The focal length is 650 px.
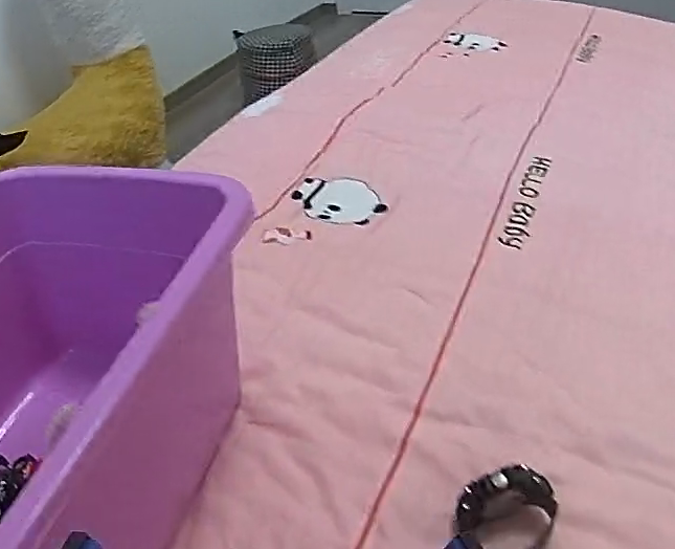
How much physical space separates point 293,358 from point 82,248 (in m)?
0.200

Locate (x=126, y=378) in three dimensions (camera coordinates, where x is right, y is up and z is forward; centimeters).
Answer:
(-10.0, -4.8, 28.9)

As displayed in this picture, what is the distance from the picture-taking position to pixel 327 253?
65.5 centimetres

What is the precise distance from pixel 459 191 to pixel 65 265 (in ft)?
1.437

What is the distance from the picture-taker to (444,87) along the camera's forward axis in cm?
96.7

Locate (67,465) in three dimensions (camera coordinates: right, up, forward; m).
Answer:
(-0.115, -0.079, 0.248)

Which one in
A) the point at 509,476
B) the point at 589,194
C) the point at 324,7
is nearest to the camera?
the point at 509,476

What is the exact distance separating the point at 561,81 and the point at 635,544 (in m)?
0.793

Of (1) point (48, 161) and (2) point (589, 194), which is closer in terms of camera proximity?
(2) point (589, 194)

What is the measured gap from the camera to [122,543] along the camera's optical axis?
334mm

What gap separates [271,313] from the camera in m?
0.588

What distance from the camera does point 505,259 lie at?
0.629 meters

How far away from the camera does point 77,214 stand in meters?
0.480

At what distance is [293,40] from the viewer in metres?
2.038

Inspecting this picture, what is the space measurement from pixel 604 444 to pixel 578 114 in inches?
22.94

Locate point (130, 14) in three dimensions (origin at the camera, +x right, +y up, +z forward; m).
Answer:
(-0.541, 0.739, 1.611)

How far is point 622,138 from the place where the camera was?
0.818 metres

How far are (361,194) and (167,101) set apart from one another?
180.8 centimetres

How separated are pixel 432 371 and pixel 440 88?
1.903ft

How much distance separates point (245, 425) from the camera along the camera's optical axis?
0.493 meters

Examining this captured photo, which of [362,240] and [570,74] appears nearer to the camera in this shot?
[362,240]

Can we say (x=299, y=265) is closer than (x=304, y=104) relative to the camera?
Yes

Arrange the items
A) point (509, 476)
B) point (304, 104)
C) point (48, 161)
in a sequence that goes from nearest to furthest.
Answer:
point (509, 476), point (304, 104), point (48, 161)
